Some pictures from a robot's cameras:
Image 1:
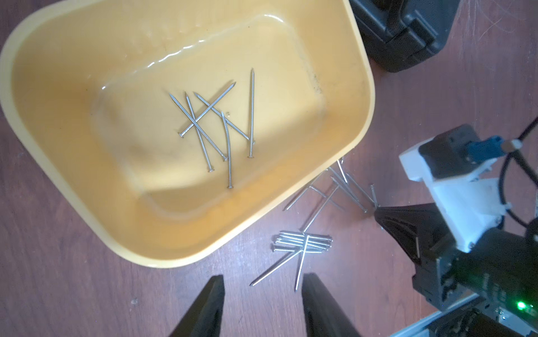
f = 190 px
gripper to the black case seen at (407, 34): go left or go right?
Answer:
right
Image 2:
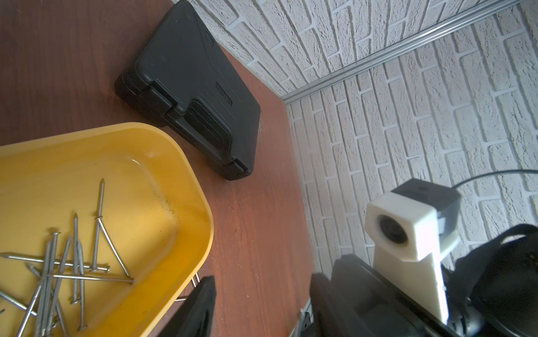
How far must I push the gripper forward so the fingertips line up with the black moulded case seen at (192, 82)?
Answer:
about 23.2 centimetres
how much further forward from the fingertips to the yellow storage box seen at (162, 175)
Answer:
about 16.0 centimetres
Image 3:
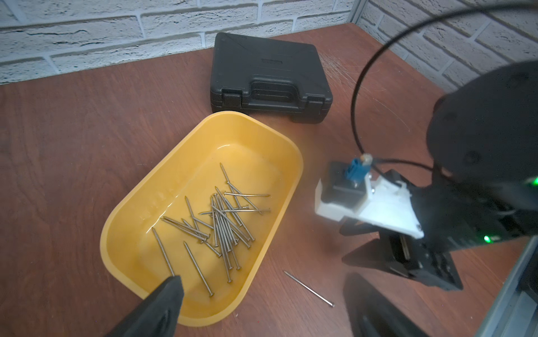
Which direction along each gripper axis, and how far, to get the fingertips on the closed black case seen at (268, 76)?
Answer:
right: 0.8 centimetres, up: 8.1 centimetres, forward: 33.3 centimetres
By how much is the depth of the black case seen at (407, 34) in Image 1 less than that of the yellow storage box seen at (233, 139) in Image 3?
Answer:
14.3 centimetres
